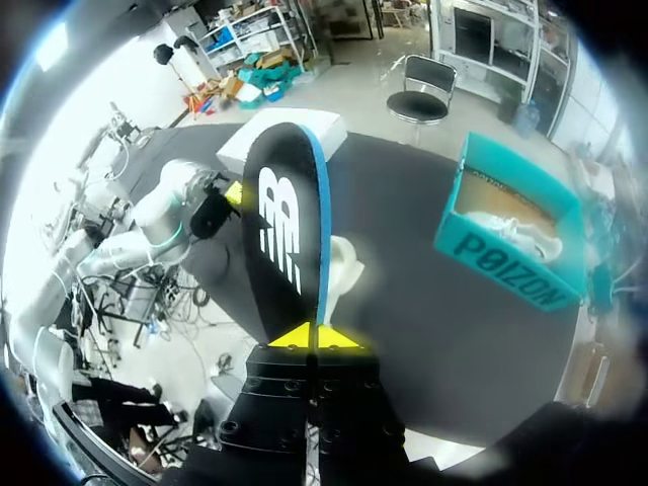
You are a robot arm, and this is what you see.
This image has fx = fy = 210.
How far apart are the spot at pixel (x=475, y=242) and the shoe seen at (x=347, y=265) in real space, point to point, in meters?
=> The distance is about 0.261 meters.
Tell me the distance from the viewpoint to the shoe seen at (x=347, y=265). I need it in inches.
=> The camera is 16.3 inches from the shoe seen at (x=347, y=265).
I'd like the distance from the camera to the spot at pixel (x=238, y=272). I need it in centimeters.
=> Estimated at 56.6 centimeters.
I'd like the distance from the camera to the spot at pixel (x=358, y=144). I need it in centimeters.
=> Depth: 63.6 centimeters.
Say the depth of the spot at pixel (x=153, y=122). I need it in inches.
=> Approximately 112.1 inches.
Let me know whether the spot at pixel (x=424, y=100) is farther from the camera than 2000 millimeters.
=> Nope
